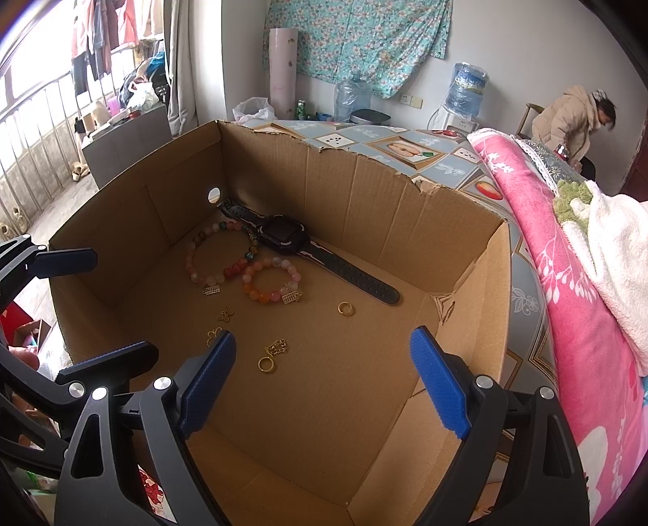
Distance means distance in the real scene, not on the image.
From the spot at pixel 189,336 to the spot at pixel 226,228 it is 14.0 centimeters.
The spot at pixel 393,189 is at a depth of 19.5 centimeters.
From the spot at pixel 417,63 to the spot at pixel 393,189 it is 186.5 centimeters.
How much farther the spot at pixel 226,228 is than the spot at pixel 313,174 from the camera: 5.9 centimeters.
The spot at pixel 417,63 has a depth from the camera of 124.9 centimeters.
